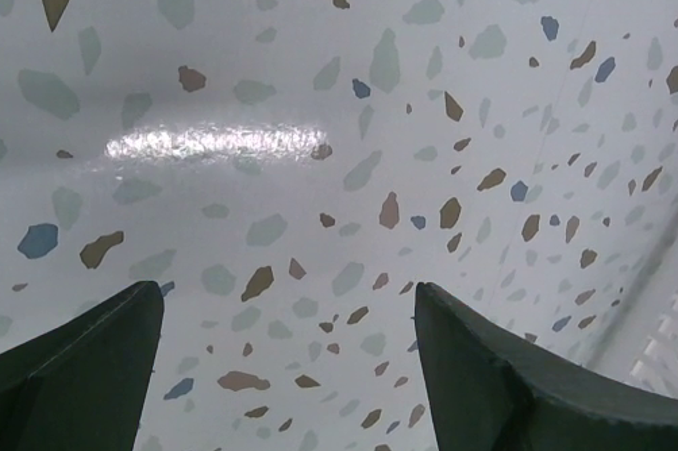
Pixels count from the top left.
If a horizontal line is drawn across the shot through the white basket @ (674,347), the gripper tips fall above it.
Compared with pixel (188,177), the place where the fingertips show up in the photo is lower.
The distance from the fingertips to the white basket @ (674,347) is 383 millimeters.
